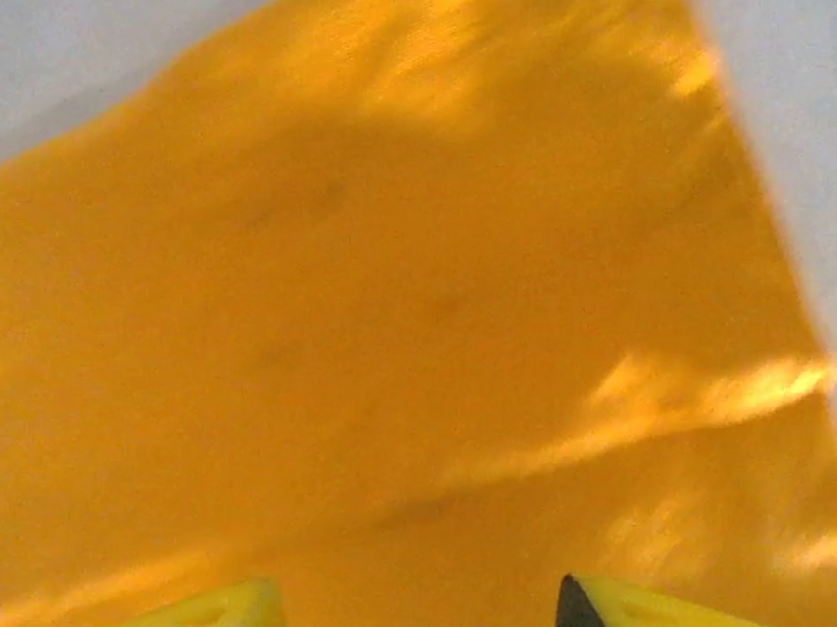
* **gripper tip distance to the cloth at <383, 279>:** 8.5 centimetres
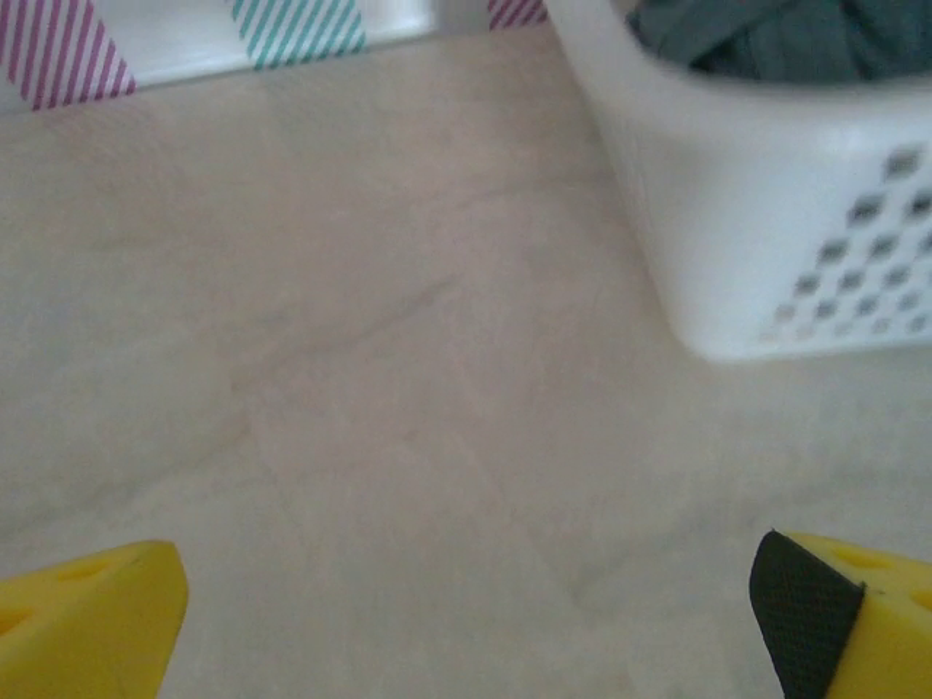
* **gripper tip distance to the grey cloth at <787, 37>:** 24.8 centimetres
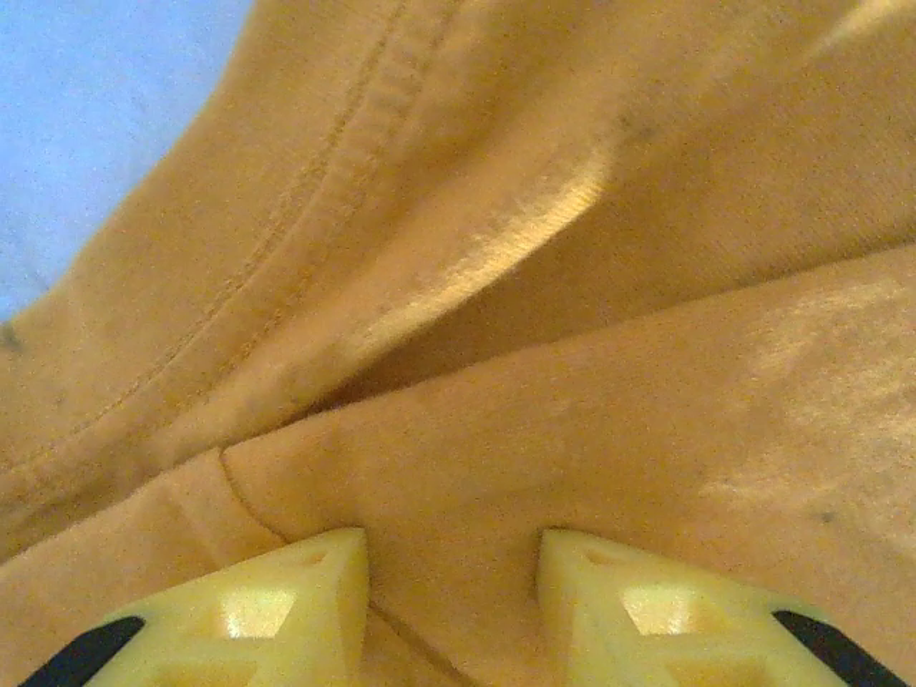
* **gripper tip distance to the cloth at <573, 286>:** 4.8 centimetres
